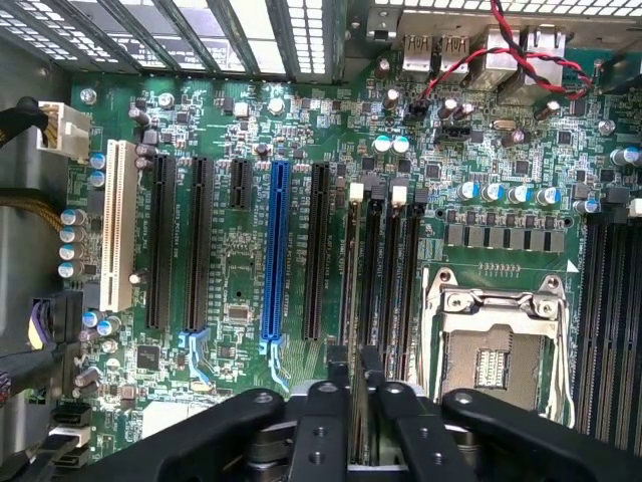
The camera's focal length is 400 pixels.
**Question:** Can you tell how far the empty CPU socket at pixel (497, 351) is from the camera? Give it in cm.
**Answer:** 20.3 cm

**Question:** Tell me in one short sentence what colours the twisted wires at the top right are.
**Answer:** The twisted wires are red and black.

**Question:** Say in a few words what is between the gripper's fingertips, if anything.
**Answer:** A thin strip, seen edge-on

**Question:** Estimate how far from the lens point (100, 101) is. Give it in cm.
**Answer:** 20.6 cm

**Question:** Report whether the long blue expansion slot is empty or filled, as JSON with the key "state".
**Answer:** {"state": "empty"}

**Question:** Give me the range from the camera to the motherboard at pixel (241, 261). Give it in cm.
**Answer:** 20.8 cm

**Question:** Estimate the distance that separates the motherboard at pixel (241, 261) and the empty CPU socket at pixel (497, 351). Give it in cm.
**Answer:** 14.1 cm

